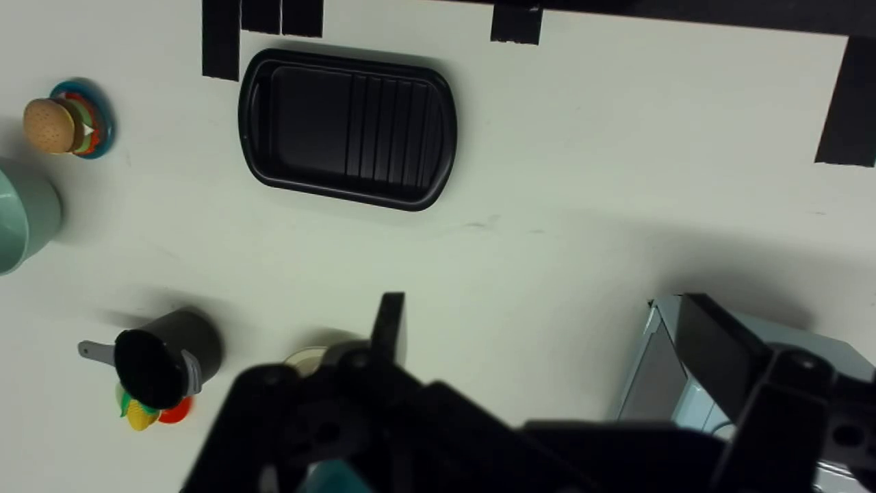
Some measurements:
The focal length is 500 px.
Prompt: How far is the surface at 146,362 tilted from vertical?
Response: roughly 89°

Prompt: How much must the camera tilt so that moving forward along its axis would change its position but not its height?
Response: roughly 68°

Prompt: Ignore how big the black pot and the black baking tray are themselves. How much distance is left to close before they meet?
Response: roughly 224 mm

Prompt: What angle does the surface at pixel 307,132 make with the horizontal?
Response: roughly 1°

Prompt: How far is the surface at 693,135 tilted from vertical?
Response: roughly 90°

